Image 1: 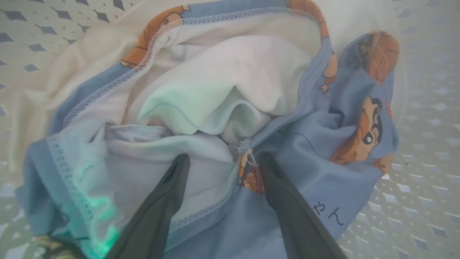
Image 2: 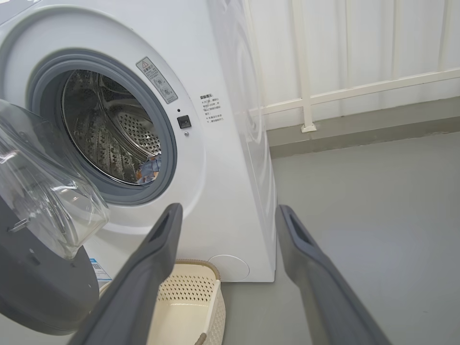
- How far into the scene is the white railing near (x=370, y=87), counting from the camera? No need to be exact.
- 104 cm.
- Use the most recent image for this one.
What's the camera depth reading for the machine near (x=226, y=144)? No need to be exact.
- 40 cm.
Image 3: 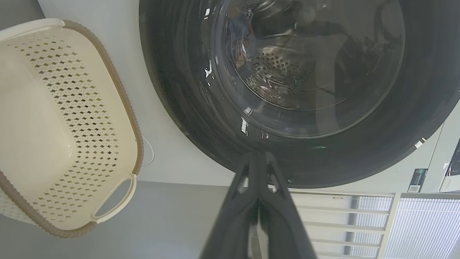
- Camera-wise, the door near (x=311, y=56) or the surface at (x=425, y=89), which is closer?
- The surface at (x=425, y=89).
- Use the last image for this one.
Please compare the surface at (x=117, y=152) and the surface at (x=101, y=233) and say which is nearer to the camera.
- The surface at (x=117, y=152).
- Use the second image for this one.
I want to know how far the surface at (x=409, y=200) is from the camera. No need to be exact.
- 71 cm.
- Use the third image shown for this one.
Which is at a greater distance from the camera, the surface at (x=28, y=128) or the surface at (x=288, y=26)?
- The surface at (x=28, y=128).
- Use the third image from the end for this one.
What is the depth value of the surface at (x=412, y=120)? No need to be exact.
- 17 cm.
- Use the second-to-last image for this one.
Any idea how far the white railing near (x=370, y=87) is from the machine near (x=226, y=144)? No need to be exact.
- 95 cm.
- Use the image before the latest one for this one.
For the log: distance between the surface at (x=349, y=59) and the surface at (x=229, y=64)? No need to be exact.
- 91 cm.
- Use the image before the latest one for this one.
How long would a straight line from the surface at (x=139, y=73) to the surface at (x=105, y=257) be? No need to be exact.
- 52 cm.
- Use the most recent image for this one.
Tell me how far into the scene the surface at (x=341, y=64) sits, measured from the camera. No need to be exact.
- 36 cm.
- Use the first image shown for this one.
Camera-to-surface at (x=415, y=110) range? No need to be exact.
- 17 cm.
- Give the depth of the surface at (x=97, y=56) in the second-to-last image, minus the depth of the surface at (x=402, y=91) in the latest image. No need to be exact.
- 5 cm.
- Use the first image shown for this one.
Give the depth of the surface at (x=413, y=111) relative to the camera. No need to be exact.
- 17 cm.
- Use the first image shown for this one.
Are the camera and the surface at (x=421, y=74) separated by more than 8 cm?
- Yes.
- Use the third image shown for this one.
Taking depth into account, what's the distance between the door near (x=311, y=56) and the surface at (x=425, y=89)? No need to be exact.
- 17 cm.
